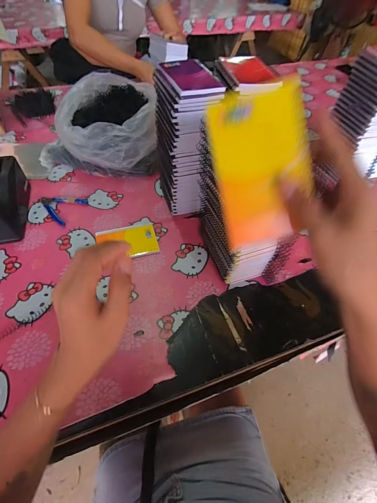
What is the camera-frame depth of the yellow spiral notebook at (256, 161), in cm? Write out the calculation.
Edges: (251, 93), (276, 240)
Physical size across the line of sight ≈ 13.4 cm
Size in pixels = √((276 − 251)² + (240 − 93)²) = 149 px
Focal length ≈ 260 px
Distance from the camera = focal length × physical size ÷ size in pixels = 260 × 13.4 ÷ 149 = 23.4 cm
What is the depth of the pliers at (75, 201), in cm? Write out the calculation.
Edges: (40, 201), (88, 203)
Physical size across the line of sight ≈ 11.8 cm
Size in pixels = √((88 − 40)² + (203 − 201)²) = 48 px
Distance from the camera = focal length × physical size ÷ size in pixels = 260 × 11.8 ÷ 48 = 63.9 cm
